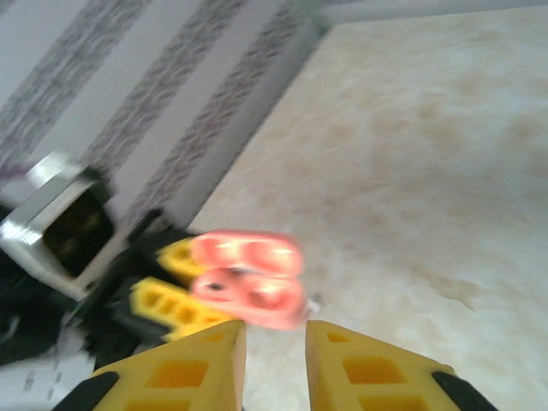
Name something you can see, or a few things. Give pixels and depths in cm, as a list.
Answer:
- open case (248, 278): 17.2 cm

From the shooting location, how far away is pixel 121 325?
202mm

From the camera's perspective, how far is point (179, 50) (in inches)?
26.24

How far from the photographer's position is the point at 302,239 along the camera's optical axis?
532 millimetres

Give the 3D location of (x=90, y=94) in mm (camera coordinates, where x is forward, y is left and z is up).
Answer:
(602, 332, 207)

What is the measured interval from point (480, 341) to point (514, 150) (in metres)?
0.23

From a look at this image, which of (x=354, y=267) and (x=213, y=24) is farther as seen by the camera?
(x=213, y=24)

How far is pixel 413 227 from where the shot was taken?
1.422ft

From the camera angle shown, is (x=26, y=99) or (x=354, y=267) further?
(x=26, y=99)

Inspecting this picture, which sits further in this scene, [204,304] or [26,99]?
[26,99]

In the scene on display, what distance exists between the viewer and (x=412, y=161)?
18.95 inches

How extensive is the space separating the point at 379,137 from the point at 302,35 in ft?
1.42

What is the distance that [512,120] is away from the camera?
16.67 inches

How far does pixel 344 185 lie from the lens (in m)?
0.53

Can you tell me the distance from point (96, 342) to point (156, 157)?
0.57 meters

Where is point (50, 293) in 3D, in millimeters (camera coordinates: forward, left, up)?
(248, 167, -63)

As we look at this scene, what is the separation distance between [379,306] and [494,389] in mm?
134

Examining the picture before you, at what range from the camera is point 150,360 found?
6.8 cm
